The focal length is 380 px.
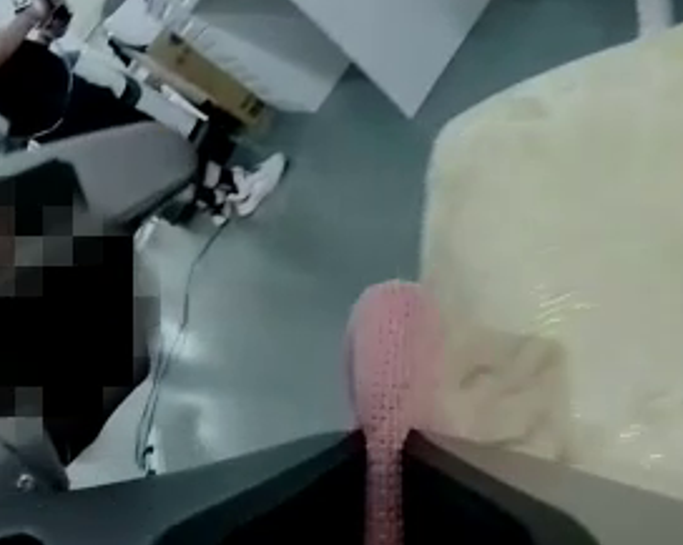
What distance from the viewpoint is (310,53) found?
130.5 cm

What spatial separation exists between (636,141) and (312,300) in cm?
89.7

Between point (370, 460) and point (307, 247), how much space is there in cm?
100.2

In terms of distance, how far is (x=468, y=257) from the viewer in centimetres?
14.7

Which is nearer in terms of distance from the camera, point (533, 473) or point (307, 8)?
point (533, 473)

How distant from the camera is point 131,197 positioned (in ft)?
0.389

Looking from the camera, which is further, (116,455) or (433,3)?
(116,455)

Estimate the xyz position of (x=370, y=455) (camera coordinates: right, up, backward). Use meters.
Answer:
(0.007, -0.052, -0.101)

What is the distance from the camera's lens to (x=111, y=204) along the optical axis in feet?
0.367

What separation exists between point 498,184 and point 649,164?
0.201ft

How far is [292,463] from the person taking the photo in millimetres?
88

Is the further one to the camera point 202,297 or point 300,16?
point 202,297

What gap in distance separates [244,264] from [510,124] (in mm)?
1257

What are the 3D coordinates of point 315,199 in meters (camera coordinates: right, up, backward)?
(-0.084, 0.225, -1.160)

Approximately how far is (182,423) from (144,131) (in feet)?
4.499

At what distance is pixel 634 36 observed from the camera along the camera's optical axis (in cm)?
53.6

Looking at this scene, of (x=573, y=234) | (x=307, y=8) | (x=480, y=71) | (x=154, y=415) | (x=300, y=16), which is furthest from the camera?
(x=154, y=415)

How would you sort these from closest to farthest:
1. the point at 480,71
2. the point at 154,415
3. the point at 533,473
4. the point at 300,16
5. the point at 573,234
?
the point at 533,473, the point at 573,234, the point at 480,71, the point at 300,16, the point at 154,415

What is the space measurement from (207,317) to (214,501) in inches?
56.42

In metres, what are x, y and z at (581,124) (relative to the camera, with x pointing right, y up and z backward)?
(0.097, 0.060, -0.128)

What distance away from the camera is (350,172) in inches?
42.56

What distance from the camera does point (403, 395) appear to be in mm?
102

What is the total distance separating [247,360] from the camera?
1098mm
